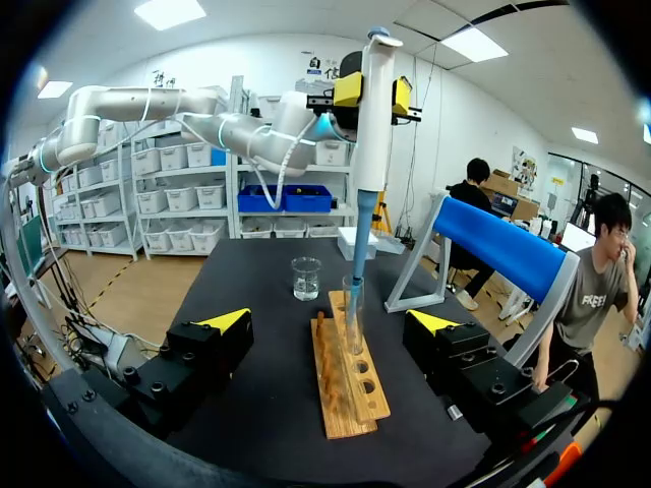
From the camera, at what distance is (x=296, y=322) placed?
0.409 meters

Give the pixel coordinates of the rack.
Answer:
(345, 382)

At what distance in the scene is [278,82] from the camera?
1848 mm

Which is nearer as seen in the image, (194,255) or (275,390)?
(275,390)

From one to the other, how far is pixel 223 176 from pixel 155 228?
3.368ft

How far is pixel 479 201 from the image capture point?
135.1 centimetres

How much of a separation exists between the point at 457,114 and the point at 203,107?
3223 mm

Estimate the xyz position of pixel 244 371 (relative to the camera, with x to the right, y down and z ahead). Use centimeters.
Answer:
(-14.0, 22.0, 28.3)

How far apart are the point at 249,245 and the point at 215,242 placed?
142.0cm

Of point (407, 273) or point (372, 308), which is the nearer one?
point (407, 273)

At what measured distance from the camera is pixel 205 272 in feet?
1.744

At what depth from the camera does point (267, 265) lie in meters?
0.606

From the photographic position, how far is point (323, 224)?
2.462 metres

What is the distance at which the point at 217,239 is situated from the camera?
190.5 cm

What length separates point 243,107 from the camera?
1.758 meters

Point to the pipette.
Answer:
[372,132]

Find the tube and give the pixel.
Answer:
[353,315]

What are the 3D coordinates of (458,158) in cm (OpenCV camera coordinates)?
(188.9, -117.5, 259.3)

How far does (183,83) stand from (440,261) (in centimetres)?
293.7

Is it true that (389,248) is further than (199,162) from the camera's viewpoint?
No
